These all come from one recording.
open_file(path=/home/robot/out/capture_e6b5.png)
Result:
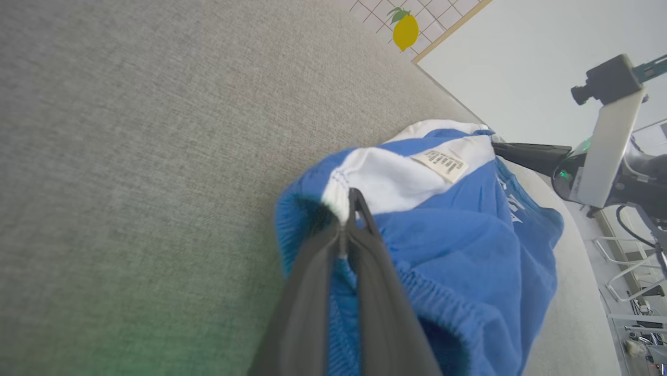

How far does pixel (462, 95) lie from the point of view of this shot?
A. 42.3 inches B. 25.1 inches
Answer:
A
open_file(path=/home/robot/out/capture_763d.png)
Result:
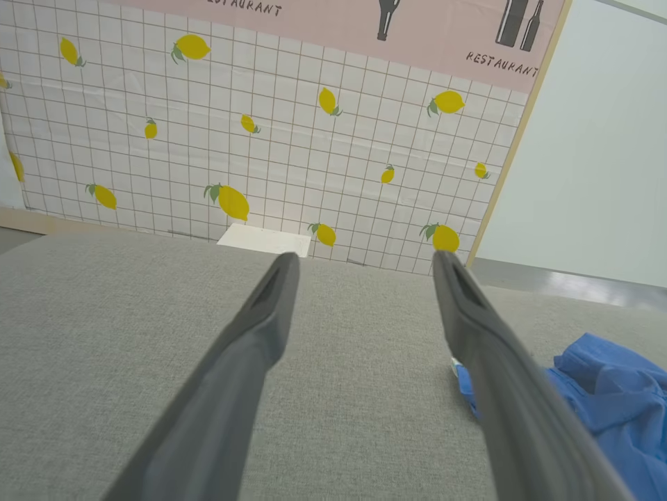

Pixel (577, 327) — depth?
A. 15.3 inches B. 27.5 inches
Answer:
A
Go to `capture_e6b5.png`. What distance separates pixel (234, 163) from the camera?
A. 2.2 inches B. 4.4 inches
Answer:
B
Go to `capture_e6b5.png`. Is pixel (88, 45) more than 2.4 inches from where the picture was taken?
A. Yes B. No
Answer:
A
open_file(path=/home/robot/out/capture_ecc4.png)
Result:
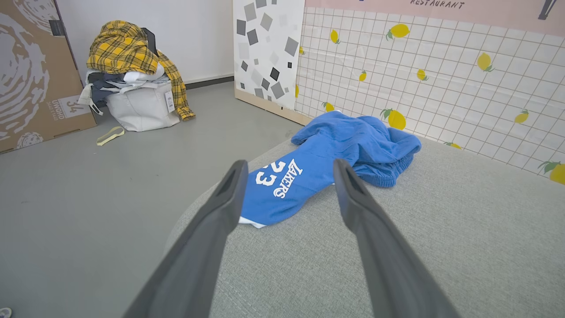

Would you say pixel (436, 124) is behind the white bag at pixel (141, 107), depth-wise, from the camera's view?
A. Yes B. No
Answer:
B
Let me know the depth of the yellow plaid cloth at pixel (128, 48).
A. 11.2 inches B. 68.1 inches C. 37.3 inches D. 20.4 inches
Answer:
C
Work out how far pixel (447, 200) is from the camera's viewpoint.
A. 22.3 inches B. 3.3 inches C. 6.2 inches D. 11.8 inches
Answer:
D
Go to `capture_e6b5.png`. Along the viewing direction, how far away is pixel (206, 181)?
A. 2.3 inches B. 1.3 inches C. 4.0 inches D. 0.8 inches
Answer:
C
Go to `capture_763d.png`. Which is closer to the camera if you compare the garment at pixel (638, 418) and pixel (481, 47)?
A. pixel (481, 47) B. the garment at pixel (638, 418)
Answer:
B
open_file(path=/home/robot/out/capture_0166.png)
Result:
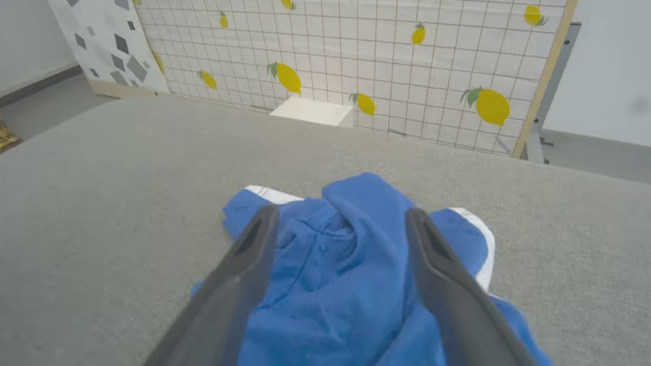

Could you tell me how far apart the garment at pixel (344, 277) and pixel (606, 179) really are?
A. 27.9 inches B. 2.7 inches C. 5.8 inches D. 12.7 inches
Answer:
D
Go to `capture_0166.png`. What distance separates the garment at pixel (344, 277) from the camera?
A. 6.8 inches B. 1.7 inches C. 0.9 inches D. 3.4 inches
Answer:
A
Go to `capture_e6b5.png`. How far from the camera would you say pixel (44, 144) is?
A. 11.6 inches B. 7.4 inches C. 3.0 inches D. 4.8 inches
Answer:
C
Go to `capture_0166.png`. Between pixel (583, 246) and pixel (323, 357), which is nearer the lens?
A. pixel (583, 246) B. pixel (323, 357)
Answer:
B
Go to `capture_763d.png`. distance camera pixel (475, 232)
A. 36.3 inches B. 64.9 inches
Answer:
A
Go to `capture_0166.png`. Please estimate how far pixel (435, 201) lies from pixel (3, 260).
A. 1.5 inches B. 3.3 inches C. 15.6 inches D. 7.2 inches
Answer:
C
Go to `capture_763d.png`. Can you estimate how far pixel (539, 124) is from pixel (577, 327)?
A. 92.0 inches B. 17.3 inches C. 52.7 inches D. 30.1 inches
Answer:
D
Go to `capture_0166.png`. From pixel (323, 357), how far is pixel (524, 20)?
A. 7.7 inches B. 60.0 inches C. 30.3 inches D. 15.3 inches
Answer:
C
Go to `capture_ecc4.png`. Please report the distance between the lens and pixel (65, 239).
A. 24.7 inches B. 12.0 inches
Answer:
A
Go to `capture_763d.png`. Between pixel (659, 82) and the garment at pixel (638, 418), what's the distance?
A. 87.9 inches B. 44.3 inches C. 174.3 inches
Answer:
B
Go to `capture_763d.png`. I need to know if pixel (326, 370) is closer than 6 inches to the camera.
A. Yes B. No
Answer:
B
